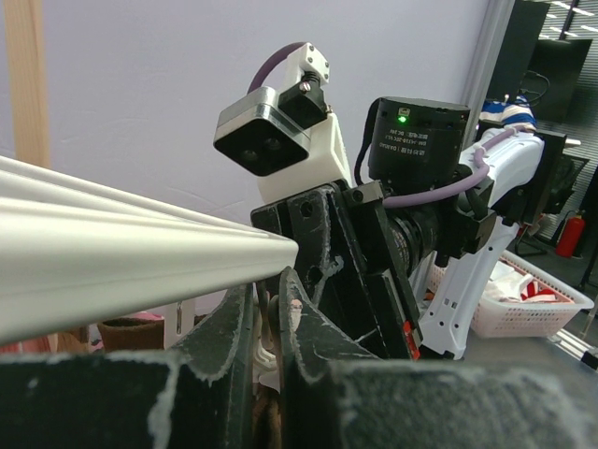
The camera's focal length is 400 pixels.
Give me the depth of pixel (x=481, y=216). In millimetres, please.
310 mm
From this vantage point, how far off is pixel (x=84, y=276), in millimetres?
75 mm
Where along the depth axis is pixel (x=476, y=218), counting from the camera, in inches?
12.2 in
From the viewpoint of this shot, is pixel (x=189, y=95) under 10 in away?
No
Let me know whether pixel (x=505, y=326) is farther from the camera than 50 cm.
Yes
